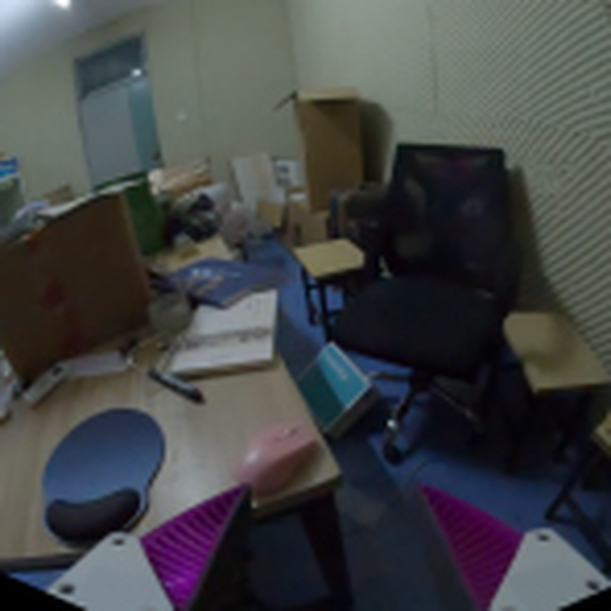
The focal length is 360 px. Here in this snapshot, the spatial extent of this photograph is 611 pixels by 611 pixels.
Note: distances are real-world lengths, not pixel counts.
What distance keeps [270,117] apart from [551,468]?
3.964 meters

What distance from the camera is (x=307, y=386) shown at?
58.28 inches

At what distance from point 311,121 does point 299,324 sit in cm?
125.8

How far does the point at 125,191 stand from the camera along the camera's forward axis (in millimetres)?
1083

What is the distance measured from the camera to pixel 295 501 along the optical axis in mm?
364

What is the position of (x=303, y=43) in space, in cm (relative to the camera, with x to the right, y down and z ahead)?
(-6.2, -274.3, 298.0)

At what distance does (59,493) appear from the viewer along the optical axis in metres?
0.373

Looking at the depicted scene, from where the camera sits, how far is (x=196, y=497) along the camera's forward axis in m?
0.367

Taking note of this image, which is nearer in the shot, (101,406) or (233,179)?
(101,406)

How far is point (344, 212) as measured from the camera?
191.5 centimetres

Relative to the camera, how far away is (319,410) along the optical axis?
136.8 centimetres

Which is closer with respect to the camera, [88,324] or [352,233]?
[88,324]

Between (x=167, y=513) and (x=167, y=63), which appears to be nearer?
(x=167, y=513)

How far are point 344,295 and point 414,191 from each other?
3.047ft

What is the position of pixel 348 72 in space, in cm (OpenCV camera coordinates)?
(29.8, -179.7, 231.0)

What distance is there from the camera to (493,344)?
101.3 centimetres

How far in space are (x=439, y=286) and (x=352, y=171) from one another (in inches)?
49.64

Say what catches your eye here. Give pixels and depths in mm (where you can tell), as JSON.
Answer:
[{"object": "black chair", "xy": [439, 262], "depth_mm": 1324}, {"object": "desk", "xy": [6, 468]}]
